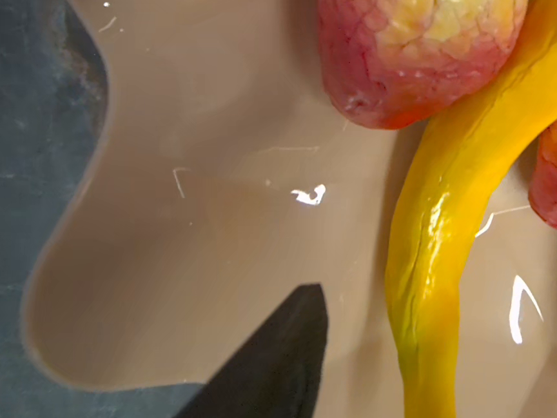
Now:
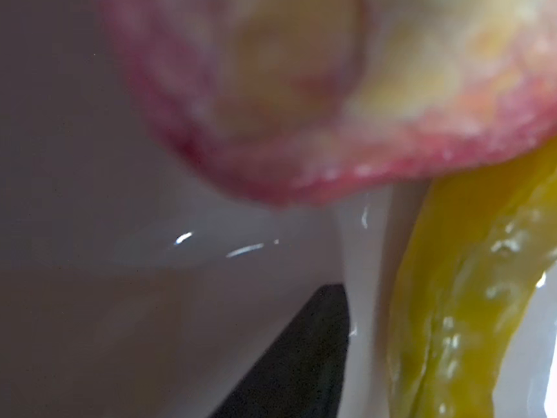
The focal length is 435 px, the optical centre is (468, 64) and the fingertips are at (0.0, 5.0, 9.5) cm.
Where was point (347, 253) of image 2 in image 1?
[360, 206]
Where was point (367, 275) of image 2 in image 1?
[370, 219]
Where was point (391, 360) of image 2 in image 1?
[390, 265]
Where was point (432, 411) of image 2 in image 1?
[421, 283]
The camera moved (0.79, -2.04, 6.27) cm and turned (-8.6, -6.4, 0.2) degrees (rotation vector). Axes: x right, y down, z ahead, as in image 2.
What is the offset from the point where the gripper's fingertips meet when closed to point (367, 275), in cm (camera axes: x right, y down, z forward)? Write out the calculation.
Match in image 1: (370, 219)
Lens distortion: small
Corrected for the turn = (370, 219) rotated by (8.6, 6.4, -0.2) degrees = (423, 147)
Shift in y = 147 - 275 = -128 px
Pixels from centre = 147 - 64 = 83 px
Depth = (focal length * move down - pixels from centre * move ahead) / shift = (435 * (-2.04) - 83 * 6.27) / (-128) = (-887.4 - 520.41) / (-128) = -1407.81 / (-128) = 11.0 cm
Right of the camera ~ -2.6 cm
Down from the camera ~ 5.0 cm
Offset = (right, down, depth) - fingertips = (-2.6, 5.0, 11.0) - (0.0, 5.0, 9.5) = (-2.6, 0.0, 1.5) cm
Between the fingers? maybe
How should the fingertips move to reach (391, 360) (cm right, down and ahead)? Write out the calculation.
Match in image 1: (390, 265)
Lens distortion: small
Corrected for the turn = (390, 265) rotated by (8.6, 6.4, -0.2) degrees = (443, 188)
Shift in y = 188 - 360 = -172 px
Pixels from centre = 188 - 64 = 124 px
Depth = (focal length * move down - pixels from centre * move ahead) / shift = (435 * (-2.04) - 124 * 6.27) / (-172) = (-887.4 - 777.48) / (-172) = -1664.88 / (-172) = 9.7 cm
Right of the camera ~ -1.7 cm
Down from the camera ~ 6.2 cm
Offset = (right, down, depth) - fingertips = (-1.7, 6.2, 9.7) - (0.0, 5.0, 9.5) = (-1.7, 1.2, 0.2) cm
Between the fingers? maybe
